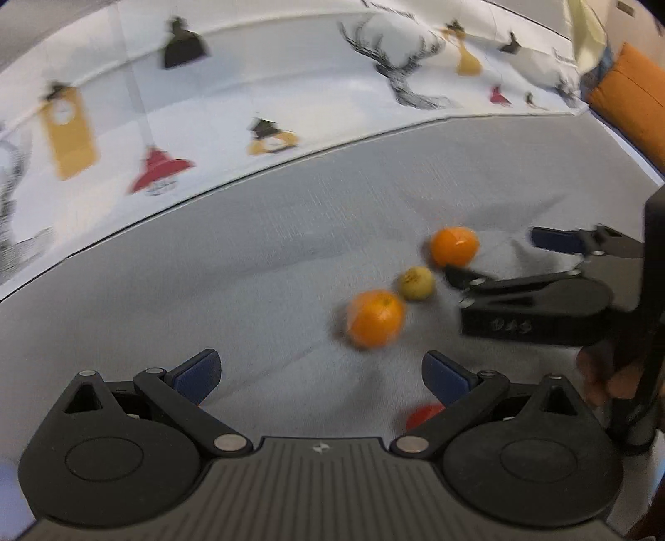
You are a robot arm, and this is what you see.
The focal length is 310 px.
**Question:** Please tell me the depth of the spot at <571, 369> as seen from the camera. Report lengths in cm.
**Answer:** I'd say 17.8 cm.

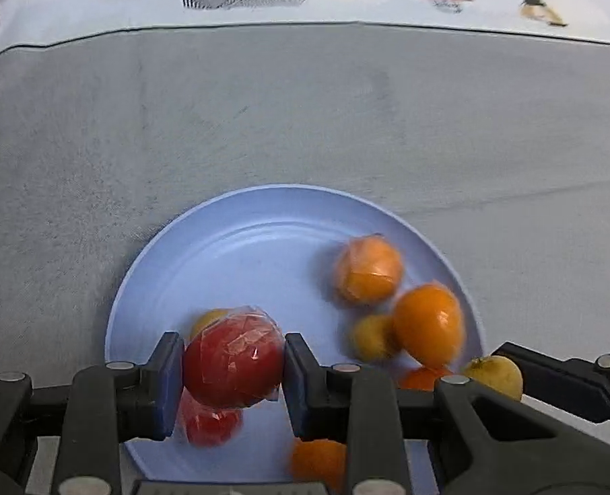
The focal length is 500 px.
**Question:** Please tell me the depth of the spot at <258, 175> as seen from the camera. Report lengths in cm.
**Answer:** I'd say 33.0 cm.

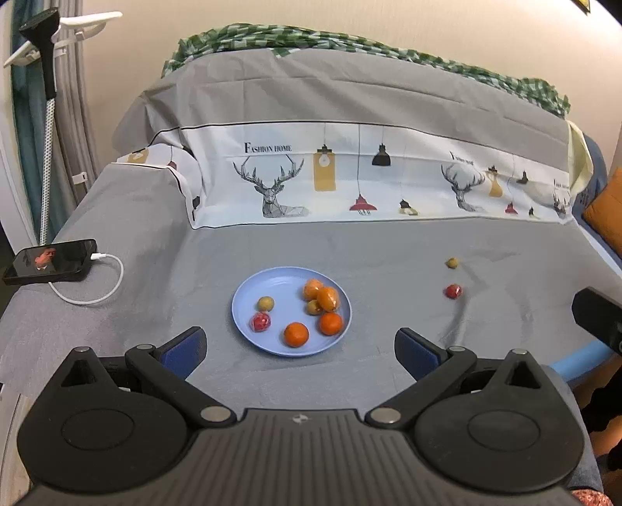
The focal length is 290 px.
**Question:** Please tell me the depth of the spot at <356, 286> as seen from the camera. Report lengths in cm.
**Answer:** I'd say 56.8 cm.

